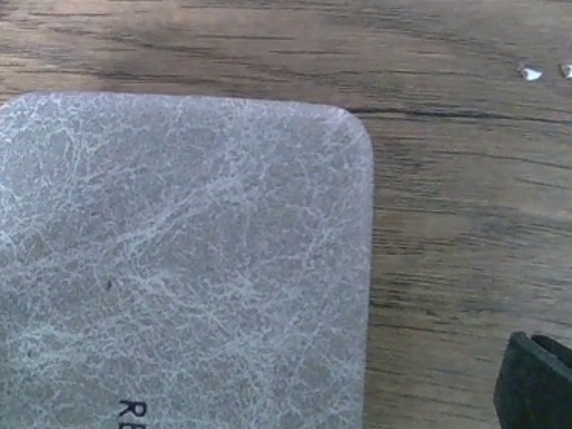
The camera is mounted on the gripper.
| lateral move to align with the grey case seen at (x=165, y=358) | left 0.9 cm |
